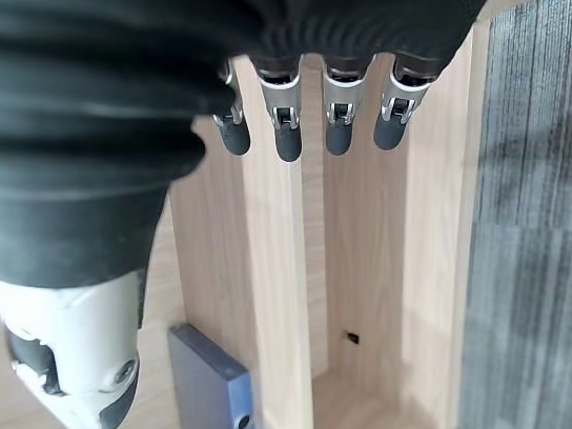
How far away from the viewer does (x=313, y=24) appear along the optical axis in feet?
0.22

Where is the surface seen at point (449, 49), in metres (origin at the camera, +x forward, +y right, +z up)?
(0.084, 0.040, 0.041)

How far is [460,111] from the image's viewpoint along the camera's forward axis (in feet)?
1.89

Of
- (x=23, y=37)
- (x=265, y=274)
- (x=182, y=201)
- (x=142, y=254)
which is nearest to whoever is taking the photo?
(x=23, y=37)

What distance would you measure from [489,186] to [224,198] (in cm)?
47.7

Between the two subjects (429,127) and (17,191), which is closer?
(17,191)

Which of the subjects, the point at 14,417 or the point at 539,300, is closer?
the point at 14,417

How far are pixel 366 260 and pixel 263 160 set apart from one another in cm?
43.7

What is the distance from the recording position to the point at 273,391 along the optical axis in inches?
18.43

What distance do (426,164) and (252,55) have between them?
618mm

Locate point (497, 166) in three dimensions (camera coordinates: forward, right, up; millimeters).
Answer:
(599, 371, 84)

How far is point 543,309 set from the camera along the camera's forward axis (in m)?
0.58

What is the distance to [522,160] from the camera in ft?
1.88

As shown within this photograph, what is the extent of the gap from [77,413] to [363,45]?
0.338 feet

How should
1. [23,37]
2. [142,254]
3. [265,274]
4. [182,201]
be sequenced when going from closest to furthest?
[23,37]
[142,254]
[265,274]
[182,201]

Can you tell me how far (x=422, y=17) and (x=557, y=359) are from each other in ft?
2.37

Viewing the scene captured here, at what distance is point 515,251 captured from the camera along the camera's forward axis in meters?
0.60

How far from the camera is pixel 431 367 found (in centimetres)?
67.6

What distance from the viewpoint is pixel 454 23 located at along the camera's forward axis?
0.07m

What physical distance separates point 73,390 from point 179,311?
61.1cm

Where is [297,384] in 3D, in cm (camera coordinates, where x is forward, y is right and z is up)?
(42.2, 1.4, -21.9)

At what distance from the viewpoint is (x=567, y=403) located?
565mm

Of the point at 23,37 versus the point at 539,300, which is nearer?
the point at 23,37
